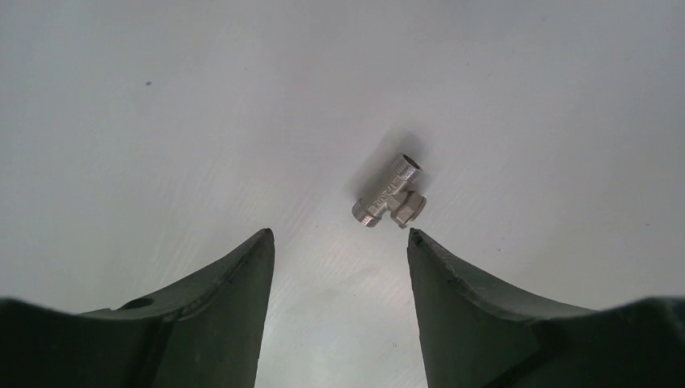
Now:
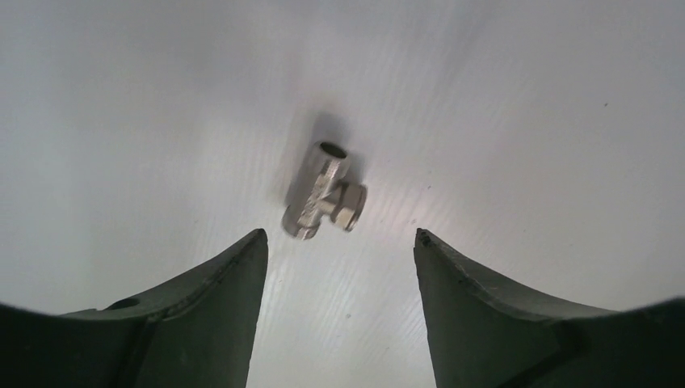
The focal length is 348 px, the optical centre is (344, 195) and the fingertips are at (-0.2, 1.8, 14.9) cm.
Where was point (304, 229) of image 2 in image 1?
[369, 216]
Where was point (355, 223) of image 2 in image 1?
[411, 221]
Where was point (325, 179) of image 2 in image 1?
[400, 179]
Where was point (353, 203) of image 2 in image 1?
[414, 206]
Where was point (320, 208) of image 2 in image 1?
[388, 203]
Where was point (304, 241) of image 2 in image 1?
[365, 226]
